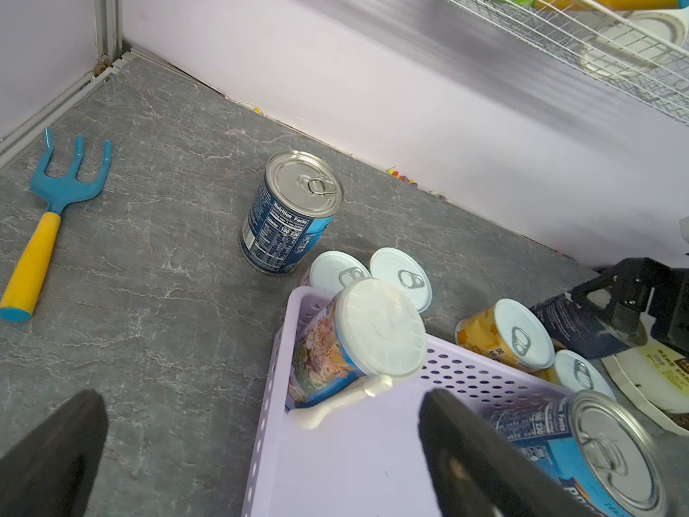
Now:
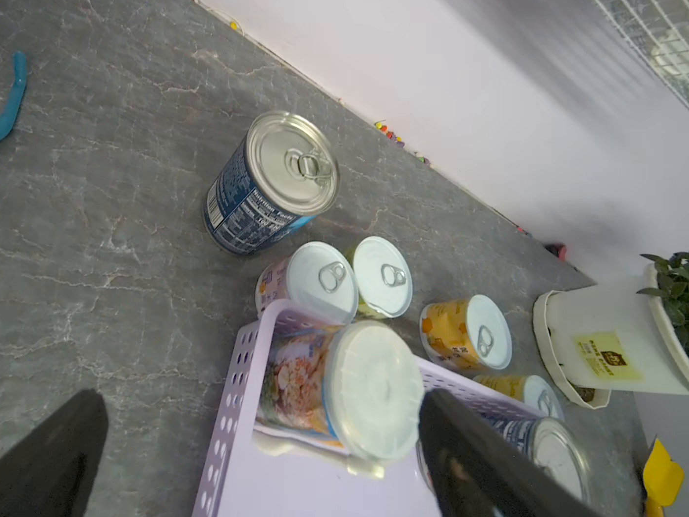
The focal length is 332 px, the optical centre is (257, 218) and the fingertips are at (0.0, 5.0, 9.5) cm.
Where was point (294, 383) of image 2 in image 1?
[317, 339]
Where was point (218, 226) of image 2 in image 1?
[251, 247]
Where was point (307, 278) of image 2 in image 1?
[329, 279]
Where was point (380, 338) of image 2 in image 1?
[380, 288]
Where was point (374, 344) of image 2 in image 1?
[374, 291]
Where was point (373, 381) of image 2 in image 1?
[377, 317]
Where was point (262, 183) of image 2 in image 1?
[280, 198]
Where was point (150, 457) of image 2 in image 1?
[205, 435]
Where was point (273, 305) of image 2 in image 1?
[296, 291]
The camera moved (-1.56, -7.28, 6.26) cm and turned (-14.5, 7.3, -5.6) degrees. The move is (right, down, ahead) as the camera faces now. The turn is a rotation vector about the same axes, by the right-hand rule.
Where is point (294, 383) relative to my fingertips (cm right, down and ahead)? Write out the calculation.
In image 1: (317, 339)
Lens distortion: small
With the camera's turn undone = (317, 339) rotated by (14.5, -7.3, 5.6) degrees = (264, 252)
Disparity in y = 252 - 383 = -131 px
Pixels from centre = 252 - 218 = 34 px
Depth = (focal length · move down - pixels from centre · move ahead) / disparity = (332 · (-7.28) - 34 · 6.26) / (-131) = (-2416.96 - 212.84) / (-131) = -2629.8 / (-131) = 20.1 cm
Right of the camera ≈ 2.3 cm
Down from the camera ≈ 9.3 cm
Offset = (right, down, depth) - fingertips = (2.3, 9.3, 20.1) - (0.0, 5.0, 9.5) = (2.3, 4.3, 10.6) cm
Is that point where the fingertips would close? no
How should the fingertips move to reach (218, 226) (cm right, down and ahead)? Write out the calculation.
In image 1: (251, 247)
Lens distortion: small
With the camera's turn undone = (251, 247) rotated by (14.5, -7.3, 5.6) degrees = (209, 159)
Disparity in y = 159 - 226 = -67 px
Pixels from centre = 159 - 218 = -59 px
Depth = (focal length · move down - pixels from centre · move ahead) / disparity = (332 · (-7.28) - (-59) · 6.26) / (-67) = (-2416.96 - (-369.34)) / (-67) = -2047.62 / (-67) = 30.6 cm
Right of the camera = (x - centre x) · depth / focal length = (218 - 257) · 30.6 / 332 = -3.6 cm
Down from the camera = (y - centre y) · depth / focal length = (226 - 218) · 30.6 / 332 = 0.7 cm
Offset = (right, down, depth) - fingertips = (-3.6, 0.7, 30.6) - (0.0, 5.0, 9.5) = (-3.6, -4.3, 21.1) cm
Is that point where the fingertips would close? no
